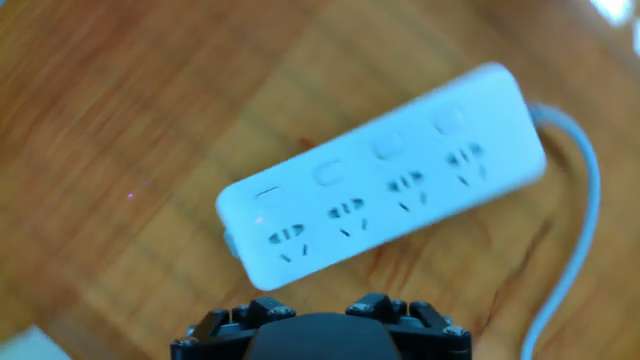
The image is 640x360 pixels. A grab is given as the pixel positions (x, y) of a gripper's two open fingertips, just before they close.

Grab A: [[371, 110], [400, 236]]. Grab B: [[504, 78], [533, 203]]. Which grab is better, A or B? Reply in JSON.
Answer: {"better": "A", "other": "off_balance"}

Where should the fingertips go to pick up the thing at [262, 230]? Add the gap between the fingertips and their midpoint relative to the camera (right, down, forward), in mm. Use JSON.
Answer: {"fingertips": [[350, 119], [402, 237]], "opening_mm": 90, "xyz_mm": [37, -5, 313]}

